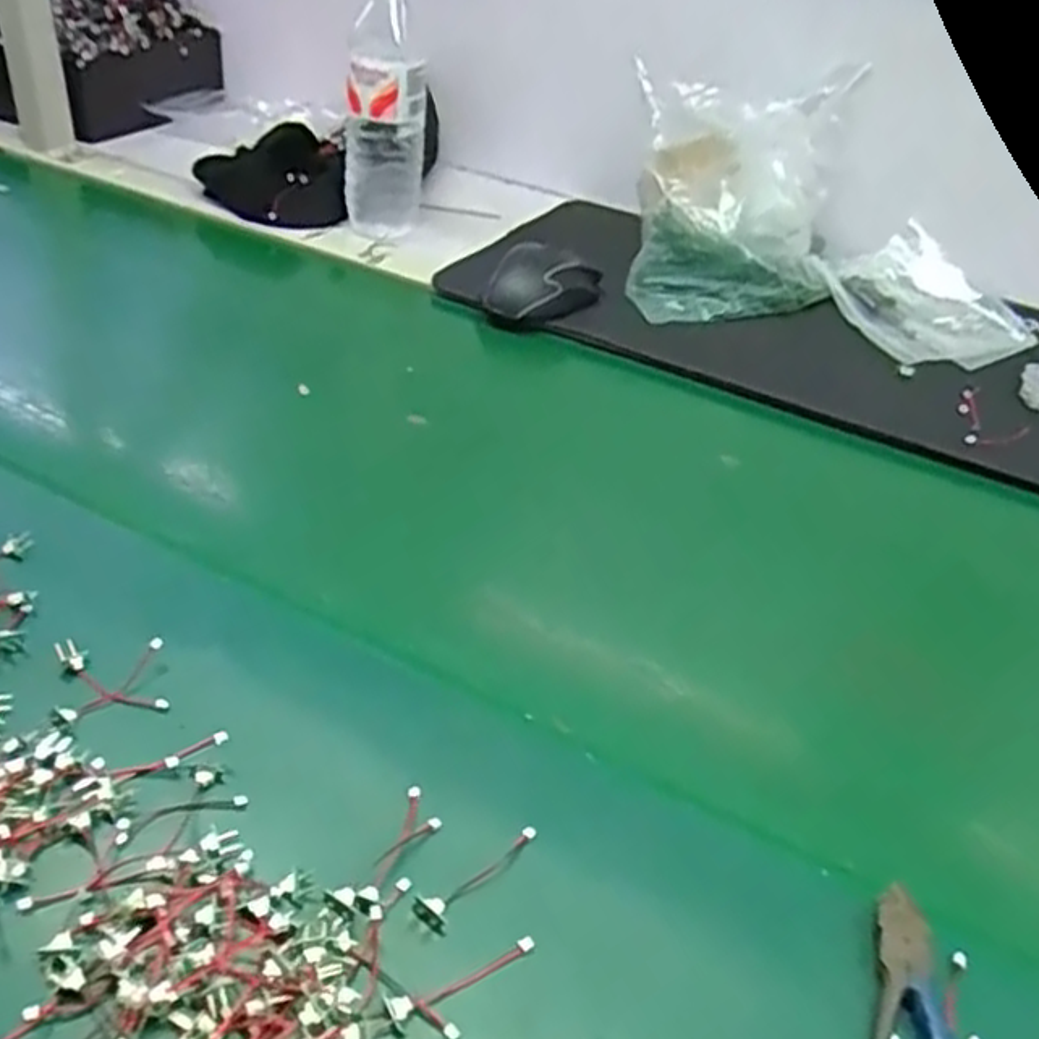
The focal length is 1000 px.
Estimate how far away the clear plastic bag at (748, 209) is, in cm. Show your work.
Edges: (643, 64), (644, 320)
True size ≈ 22.1 cm
Apparent size = sqrt((644 - 643)^2 + (320 - 64)^2) = 256 px
Depth = focal length * true size / apparent size = 1000 * 22.1 / 256 = 86.3 cm
